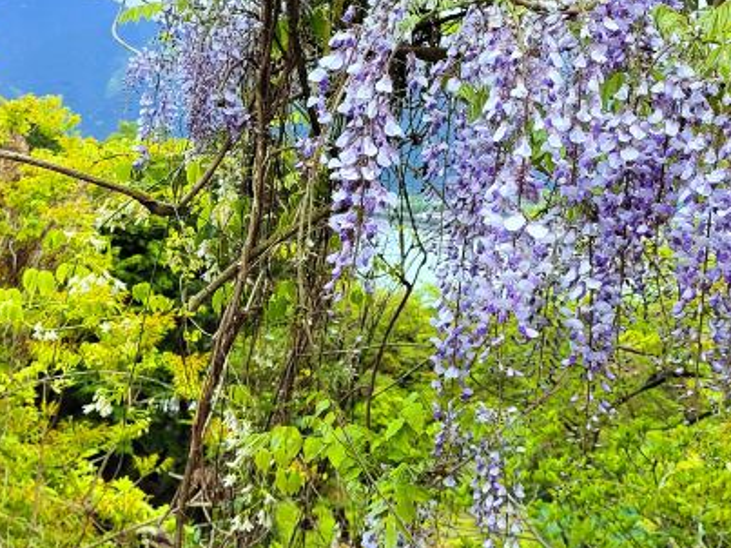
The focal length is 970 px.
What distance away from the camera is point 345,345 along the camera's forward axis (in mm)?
2584

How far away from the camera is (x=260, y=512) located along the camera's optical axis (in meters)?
2.39

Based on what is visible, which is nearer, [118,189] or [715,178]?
[715,178]

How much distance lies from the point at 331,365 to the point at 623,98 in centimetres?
127

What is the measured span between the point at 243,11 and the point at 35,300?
6.74 ft

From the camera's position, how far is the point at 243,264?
6.65 feet

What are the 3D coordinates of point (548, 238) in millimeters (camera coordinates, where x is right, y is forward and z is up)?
(298, 1561, 58)

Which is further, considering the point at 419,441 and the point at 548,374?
the point at 419,441

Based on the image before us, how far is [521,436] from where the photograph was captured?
365 centimetres

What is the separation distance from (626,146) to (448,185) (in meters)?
0.47

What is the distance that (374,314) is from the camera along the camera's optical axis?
8.24 ft

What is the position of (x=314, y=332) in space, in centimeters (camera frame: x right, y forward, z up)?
(-11, 216, -13)

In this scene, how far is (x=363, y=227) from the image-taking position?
65.6 inches

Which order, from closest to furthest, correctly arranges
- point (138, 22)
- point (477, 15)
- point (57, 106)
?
point (477, 15)
point (138, 22)
point (57, 106)

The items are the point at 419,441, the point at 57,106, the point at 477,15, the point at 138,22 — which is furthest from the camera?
the point at 57,106

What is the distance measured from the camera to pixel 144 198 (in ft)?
7.31

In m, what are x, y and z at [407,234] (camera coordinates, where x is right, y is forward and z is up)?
(0.11, 2.59, 0.10)

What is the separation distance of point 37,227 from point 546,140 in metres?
4.38

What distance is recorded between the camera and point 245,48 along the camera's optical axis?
2.50 m

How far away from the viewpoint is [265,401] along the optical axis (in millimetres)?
2517

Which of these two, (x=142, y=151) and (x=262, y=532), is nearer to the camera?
(x=262, y=532)

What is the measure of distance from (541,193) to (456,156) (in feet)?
1.23

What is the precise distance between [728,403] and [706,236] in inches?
25.5
